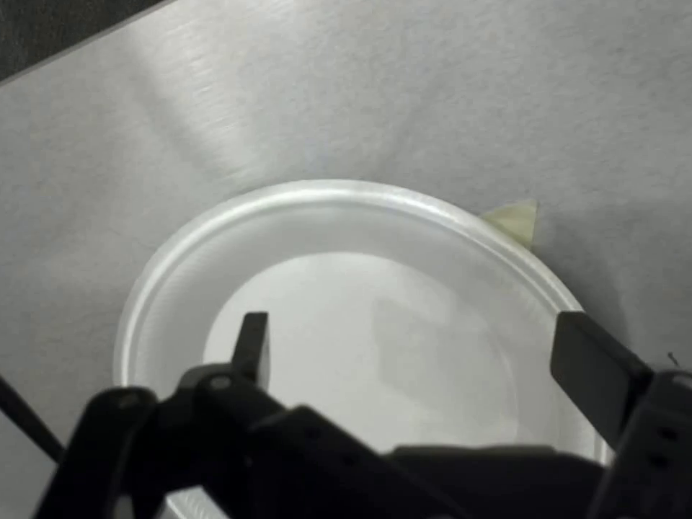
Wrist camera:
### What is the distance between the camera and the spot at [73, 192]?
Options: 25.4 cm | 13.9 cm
25.4 cm

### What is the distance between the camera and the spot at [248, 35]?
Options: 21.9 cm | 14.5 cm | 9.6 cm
21.9 cm

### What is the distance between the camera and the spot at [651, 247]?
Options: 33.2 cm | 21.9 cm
21.9 cm

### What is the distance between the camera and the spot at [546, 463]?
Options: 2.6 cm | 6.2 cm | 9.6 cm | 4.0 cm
9.6 cm

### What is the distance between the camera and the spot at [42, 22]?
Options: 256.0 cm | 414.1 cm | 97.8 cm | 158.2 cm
97.8 cm

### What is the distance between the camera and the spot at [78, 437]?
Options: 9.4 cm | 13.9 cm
9.4 cm

